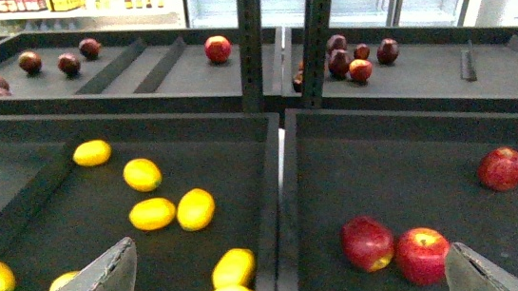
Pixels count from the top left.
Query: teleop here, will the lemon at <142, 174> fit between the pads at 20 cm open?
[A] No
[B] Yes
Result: [B]
